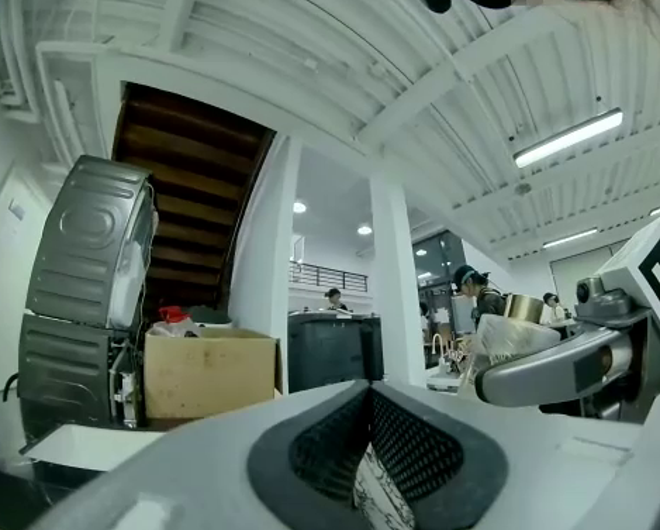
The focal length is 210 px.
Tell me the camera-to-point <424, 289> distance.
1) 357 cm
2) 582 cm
2)
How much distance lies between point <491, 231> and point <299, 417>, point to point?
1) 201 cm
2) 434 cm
2)
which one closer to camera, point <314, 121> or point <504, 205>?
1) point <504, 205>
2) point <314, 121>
2)
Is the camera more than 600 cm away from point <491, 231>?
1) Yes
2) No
2)
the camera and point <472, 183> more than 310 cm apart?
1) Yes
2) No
2)
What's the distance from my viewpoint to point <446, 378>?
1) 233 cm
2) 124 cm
2)
